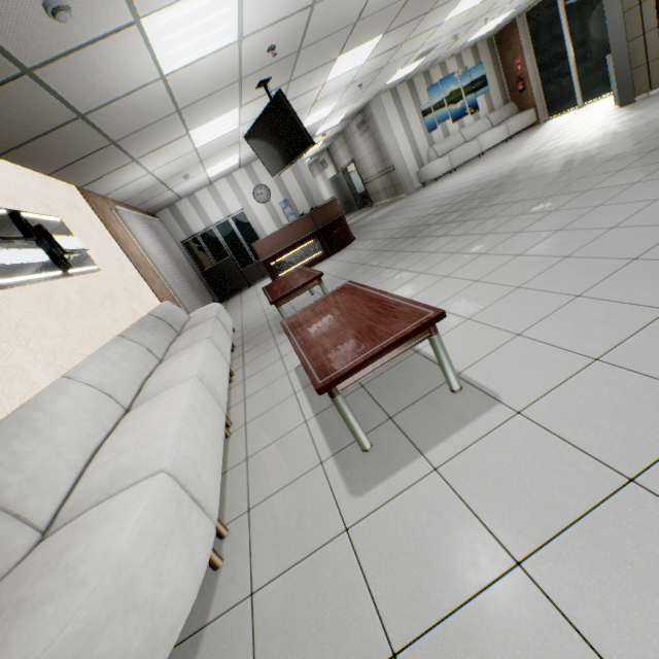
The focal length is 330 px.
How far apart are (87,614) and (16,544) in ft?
2.11

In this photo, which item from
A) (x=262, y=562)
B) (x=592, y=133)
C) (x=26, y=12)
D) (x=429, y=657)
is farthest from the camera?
(x=592, y=133)

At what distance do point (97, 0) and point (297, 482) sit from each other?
3710 mm

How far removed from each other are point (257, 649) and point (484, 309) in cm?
246

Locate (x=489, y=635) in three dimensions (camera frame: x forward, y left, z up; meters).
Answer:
(0.99, -0.48, -0.92)

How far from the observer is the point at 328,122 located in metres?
10.7

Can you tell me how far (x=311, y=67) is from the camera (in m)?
5.72

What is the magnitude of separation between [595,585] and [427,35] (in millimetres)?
9982

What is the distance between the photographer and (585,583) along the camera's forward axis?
99cm

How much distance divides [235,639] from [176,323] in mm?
4482

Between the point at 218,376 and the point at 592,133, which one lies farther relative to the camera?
the point at 592,133

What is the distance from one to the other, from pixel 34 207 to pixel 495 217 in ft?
18.8

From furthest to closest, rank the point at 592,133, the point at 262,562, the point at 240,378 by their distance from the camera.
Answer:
the point at 592,133
the point at 240,378
the point at 262,562

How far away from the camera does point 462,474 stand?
58.5 inches

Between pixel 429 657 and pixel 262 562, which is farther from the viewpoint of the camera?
pixel 262 562

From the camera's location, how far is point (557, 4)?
9.54 meters

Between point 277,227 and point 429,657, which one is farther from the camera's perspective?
point 277,227

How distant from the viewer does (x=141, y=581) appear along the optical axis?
1223mm

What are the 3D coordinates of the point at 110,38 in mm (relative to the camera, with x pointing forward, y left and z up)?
(2844, 1888, 2510)

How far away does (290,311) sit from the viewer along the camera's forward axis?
5.56 m

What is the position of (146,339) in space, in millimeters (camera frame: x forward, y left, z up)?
(3889, 2157, -115)

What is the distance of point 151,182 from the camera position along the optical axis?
7.09 meters

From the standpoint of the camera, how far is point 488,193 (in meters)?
6.13
